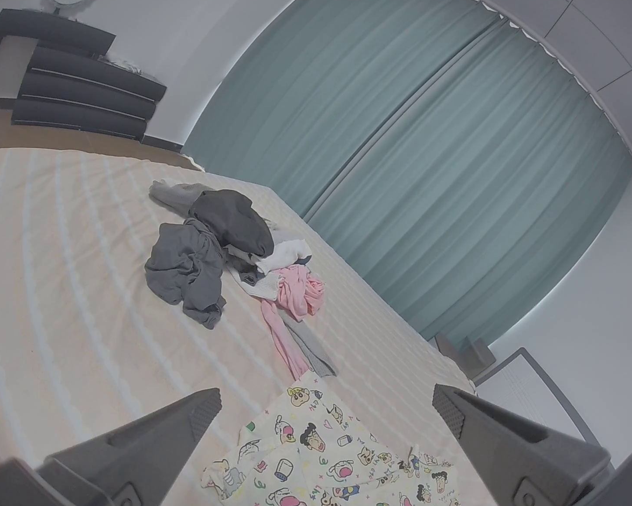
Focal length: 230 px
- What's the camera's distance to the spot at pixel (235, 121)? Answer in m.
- It's roughly 1.837 m from the lens.
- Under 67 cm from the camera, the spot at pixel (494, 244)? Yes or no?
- No
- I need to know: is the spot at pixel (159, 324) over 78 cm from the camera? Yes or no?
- No
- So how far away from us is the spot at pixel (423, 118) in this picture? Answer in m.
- It's about 1.366 m away.
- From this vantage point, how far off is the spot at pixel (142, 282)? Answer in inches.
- Estimated at 14.1 in.
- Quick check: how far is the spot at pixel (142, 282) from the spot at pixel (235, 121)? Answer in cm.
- Straight line: 196.1 cm.
